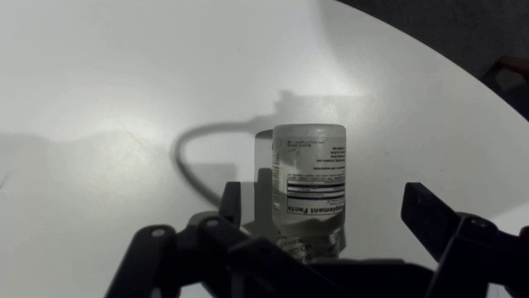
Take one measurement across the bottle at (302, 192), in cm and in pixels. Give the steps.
True size ≈ 4.5 cm
Edge pixels: (272, 192), (345, 192)
Size in the image = 345 - 272 = 73 px
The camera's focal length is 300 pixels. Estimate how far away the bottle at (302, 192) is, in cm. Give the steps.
Distance = focal length * true size / size in the image = 300 * 4.5 / 73 = 18.5 cm
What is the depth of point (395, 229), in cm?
23.3
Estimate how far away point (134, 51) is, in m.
0.206
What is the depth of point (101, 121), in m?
0.206
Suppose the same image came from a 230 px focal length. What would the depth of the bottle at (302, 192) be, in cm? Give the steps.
Distance = focal length * true size / size in the image = 230 * 4.5 / 73 = 14.2 cm
